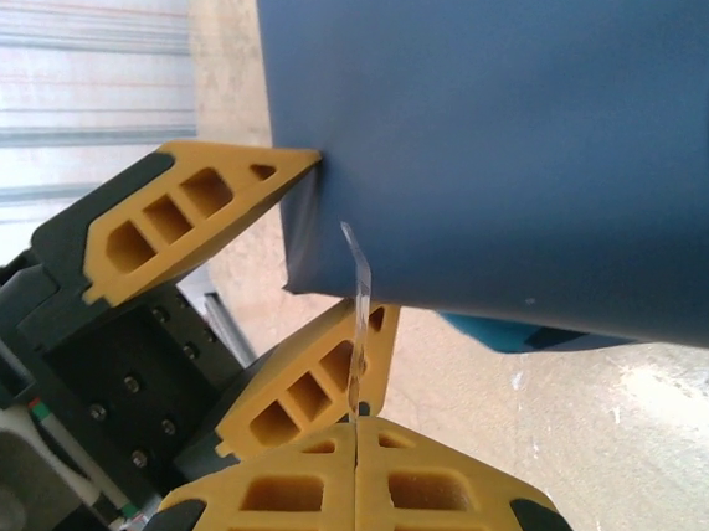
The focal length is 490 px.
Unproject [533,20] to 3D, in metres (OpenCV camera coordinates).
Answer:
(0.023, -0.031, 0.061)

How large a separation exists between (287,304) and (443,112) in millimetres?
370

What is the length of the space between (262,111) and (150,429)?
0.315 metres

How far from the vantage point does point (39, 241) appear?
118mm

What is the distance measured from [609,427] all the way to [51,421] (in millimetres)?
158

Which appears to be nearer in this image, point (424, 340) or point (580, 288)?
point (580, 288)

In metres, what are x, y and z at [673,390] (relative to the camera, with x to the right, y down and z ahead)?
(0.085, 0.033, 0.128)

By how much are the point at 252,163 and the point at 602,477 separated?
0.467 feet

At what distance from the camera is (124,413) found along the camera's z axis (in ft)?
0.426

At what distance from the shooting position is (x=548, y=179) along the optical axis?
0.197ft

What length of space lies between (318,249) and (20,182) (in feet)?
2.117

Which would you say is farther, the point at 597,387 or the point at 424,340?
the point at 424,340

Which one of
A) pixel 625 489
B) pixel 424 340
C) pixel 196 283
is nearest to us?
pixel 625 489

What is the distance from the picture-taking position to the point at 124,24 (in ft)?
1.996

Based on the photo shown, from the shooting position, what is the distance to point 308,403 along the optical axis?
0.424 feet

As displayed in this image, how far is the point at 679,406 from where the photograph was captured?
127mm

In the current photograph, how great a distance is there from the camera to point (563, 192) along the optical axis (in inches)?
2.30

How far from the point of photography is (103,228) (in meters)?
0.120

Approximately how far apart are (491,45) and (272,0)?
0.104 m

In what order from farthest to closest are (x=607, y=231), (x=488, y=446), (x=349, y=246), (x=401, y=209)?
1. (x=488, y=446)
2. (x=349, y=246)
3. (x=401, y=209)
4. (x=607, y=231)

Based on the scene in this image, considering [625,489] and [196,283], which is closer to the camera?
[625,489]

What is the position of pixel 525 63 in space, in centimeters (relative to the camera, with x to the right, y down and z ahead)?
(2.2, -2.6, 6.3)

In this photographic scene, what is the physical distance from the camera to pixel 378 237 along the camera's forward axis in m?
0.106
